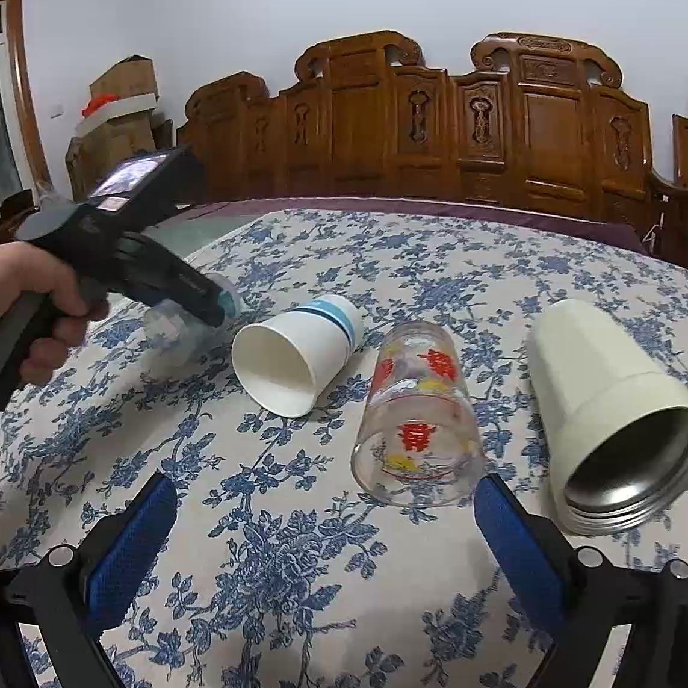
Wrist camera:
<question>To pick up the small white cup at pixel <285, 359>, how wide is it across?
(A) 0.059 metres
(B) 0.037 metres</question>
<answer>(A) 0.059 metres</answer>
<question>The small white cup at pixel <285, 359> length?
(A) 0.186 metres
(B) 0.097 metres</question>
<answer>(B) 0.097 metres</answer>
